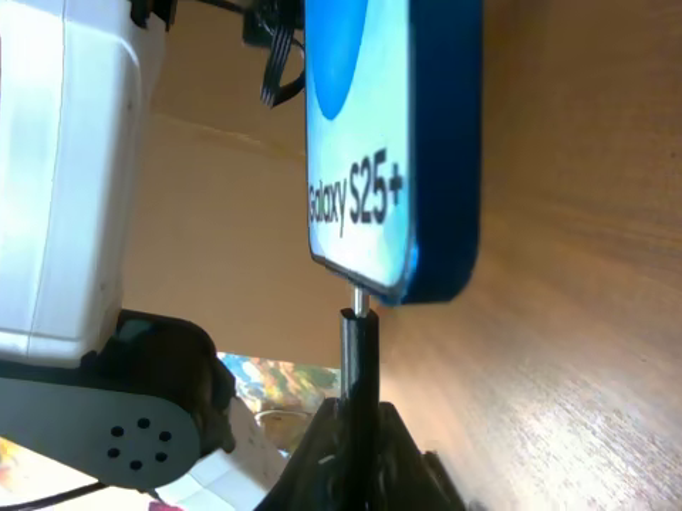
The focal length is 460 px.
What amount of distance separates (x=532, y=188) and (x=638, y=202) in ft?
0.470

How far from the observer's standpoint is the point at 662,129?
0.329m

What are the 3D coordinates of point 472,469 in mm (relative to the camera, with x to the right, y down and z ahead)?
(143, 232, 492)

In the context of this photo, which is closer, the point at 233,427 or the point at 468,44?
the point at 468,44

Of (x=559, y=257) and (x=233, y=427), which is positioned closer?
(x=233, y=427)

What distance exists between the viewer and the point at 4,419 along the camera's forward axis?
236 millimetres

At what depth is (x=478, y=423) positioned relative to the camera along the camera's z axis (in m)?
0.498

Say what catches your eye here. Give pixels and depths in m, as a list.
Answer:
- charger (360, 354): 0.086 m

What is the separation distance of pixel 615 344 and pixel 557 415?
0.086m

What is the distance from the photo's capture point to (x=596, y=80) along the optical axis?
0.410m

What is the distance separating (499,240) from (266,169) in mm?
449

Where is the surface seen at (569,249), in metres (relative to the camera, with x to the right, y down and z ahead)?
(0.208, -0.006, 0.408)

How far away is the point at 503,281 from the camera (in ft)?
1.634

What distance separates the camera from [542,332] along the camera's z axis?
0.422 metres

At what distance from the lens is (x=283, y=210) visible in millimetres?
832

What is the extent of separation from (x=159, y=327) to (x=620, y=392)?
0.327m

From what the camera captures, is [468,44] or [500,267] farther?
[500,267]

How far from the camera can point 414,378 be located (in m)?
0.682
